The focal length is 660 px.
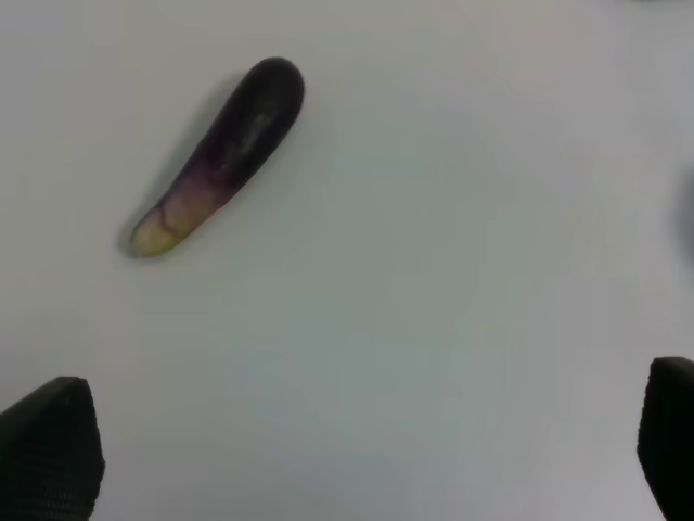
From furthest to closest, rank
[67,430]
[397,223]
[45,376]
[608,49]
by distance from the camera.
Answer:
[608,49]
[397,223]
[45,376]
[67,430]

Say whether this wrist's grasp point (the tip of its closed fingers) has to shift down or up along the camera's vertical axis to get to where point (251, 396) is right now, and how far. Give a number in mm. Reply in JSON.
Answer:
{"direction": "down", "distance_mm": 51}

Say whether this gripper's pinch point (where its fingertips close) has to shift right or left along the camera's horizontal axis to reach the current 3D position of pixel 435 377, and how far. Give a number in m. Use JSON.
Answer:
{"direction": "right", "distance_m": 0.048}

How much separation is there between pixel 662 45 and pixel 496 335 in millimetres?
258

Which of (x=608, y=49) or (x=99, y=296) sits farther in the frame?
(x=608, y=49)

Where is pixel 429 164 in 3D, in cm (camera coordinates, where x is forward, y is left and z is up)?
(44.4, -5.3, 6.5)

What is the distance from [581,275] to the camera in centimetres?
43.1

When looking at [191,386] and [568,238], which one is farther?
[568,238]

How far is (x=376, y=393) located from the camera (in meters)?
0.395

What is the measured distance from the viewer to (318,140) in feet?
1.445

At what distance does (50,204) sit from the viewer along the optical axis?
1.341 feet

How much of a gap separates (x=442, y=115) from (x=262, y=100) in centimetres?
13.5

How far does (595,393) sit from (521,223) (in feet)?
0.382

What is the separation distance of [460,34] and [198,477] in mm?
341

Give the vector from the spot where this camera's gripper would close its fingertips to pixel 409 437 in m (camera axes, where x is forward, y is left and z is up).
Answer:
(0.269, -0.031, -0.075)

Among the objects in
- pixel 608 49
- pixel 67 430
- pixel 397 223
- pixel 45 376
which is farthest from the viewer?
pixel 608 49

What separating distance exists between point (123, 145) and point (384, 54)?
0.612ft

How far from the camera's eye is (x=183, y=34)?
1.470ft

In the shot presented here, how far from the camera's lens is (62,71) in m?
0.432

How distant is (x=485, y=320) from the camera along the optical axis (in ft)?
1.363

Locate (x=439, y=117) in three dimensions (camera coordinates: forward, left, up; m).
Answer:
(0.455, -0.061, 0.099)

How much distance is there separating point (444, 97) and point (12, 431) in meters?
0.405

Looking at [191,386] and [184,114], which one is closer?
[191,386]

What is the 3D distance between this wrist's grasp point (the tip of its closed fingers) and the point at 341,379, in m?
0.279

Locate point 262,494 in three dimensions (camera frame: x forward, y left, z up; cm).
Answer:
(37.2, 4.9, -13.0)

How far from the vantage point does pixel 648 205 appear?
17.75 inches

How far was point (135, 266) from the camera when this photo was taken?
1.325 feet
